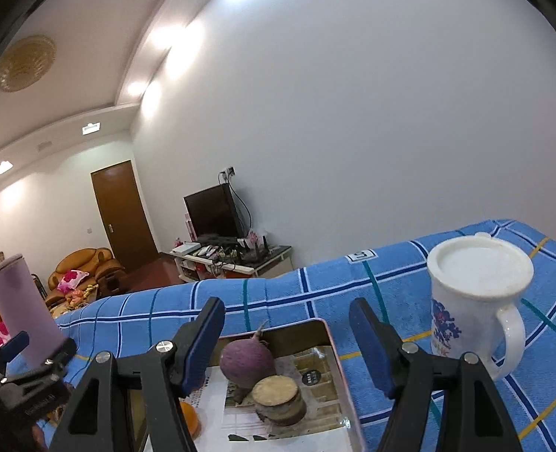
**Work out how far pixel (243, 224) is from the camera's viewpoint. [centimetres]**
About 185.0 cm

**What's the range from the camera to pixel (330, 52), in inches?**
About 37.2 in

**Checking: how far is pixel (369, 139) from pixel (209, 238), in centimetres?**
About 163.3 cm

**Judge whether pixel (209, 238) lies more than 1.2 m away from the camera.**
Yes

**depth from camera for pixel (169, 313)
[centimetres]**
About 27.6 cm

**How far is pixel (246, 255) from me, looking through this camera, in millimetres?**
About 1520 mm

